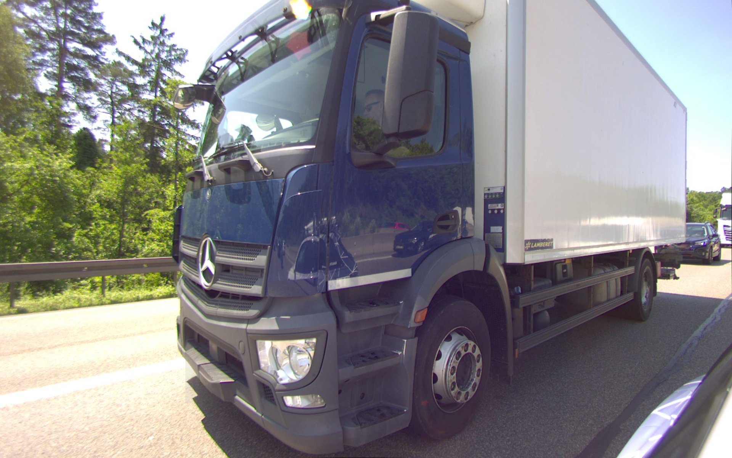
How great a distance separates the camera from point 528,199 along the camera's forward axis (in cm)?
318

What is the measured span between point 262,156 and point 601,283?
4.63 metres

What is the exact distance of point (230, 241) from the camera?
106 inches

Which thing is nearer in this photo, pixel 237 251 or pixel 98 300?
pixel 237 251

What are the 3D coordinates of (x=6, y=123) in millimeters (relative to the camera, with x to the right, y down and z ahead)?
(-18554, -5110, 19808)

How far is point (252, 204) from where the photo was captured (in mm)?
2448

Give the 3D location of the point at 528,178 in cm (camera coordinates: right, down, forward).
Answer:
(141, -38, 319)

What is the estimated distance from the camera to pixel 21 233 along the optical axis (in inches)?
473

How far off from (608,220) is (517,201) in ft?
7.00

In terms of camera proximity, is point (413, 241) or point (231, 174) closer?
point (413, 241)

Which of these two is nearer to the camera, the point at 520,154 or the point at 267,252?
the point at 267,252

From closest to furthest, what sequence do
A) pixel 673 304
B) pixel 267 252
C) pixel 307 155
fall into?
pixel 307 155, pixel 267 252, pixel 673 304

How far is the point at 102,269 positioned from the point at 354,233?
7.12 metres

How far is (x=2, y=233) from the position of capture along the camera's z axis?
12401mm

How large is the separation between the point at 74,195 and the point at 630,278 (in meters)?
19.4

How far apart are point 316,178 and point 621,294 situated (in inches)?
237

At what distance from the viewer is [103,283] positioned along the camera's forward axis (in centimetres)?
747

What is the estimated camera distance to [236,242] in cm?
265

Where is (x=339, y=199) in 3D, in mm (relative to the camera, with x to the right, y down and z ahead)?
(-119, -137, 2122)

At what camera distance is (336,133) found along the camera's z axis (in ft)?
7.21

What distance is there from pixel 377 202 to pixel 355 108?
54 centimetres

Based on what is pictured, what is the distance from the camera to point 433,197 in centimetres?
259

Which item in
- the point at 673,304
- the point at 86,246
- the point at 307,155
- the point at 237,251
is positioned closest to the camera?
the point at 307,155
